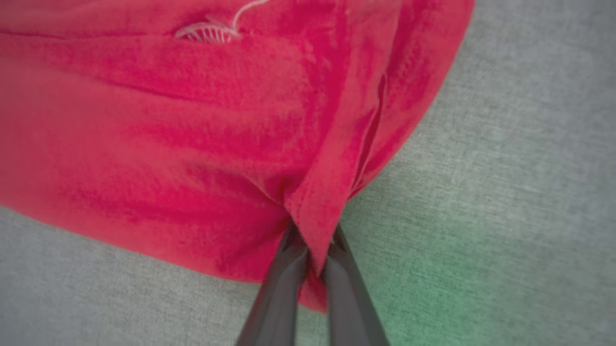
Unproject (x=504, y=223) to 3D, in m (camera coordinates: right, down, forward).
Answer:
(0.072, 0.019, 0.086)

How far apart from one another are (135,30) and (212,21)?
0.035 m

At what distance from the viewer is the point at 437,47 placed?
3.18 inches

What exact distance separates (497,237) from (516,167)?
2.6 centimetres

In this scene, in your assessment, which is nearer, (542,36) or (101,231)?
(542,36)

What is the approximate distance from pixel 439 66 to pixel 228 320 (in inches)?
5.29

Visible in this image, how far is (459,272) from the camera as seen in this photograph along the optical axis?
89 millimetres

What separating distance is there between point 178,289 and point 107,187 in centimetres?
5.7

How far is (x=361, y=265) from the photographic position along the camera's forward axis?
0.094 meters

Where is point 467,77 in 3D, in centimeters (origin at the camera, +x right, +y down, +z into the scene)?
(5.8, -3.4, 8.5)

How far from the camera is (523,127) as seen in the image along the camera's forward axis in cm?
8.4

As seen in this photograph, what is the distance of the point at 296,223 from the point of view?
84 mm

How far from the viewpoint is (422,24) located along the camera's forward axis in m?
0.080

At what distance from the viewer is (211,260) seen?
10.0cm

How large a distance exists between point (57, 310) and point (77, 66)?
5.22 inches

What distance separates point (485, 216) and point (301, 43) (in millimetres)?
93

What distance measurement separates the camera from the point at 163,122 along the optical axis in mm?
96

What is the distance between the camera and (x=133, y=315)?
0.373 feet

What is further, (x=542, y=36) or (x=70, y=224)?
(x=70, y=224)

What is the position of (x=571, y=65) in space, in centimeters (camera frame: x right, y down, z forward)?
(9.6, -3.9, 8.1)

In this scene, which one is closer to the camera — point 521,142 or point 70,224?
point 521,142
